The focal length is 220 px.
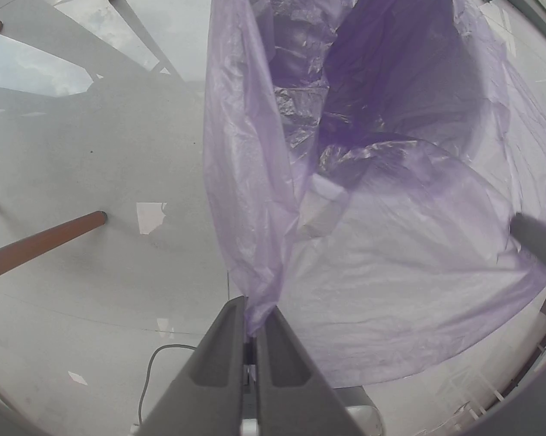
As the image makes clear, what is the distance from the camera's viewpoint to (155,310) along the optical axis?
42.2 centimetres

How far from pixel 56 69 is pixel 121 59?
14.8 cm

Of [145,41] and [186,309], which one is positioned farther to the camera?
[186,309]

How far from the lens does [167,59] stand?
275 mm

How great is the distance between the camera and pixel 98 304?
401 millimetres

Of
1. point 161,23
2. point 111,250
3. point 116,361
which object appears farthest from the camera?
point 116,361

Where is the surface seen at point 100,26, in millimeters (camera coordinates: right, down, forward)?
(-292, -326, 228)

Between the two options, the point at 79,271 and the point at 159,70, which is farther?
the point at 79,271

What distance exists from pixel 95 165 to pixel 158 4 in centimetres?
30.5

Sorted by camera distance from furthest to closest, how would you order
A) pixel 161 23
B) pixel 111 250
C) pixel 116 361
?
1. pixel 116 361
2. pixel 111 250
3. pixel 161 23

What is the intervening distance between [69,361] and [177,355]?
0.394m

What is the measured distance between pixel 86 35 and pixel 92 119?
6.34 inches

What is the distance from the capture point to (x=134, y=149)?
315 millimetres

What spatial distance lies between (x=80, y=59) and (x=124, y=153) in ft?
0.662

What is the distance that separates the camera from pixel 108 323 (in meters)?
0.422

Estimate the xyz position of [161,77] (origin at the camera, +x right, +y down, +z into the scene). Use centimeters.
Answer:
(-17.4, -22.0, 28.4)

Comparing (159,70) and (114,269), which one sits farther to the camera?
(114,269)

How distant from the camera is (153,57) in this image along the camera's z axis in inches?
10.61

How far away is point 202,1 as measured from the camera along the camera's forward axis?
24.9cm

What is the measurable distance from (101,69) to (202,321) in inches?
20.59

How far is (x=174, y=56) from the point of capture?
275mm

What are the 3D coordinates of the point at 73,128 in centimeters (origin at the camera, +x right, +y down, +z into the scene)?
(-35.0, -14.8, 28.2)

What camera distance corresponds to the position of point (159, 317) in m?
0.430
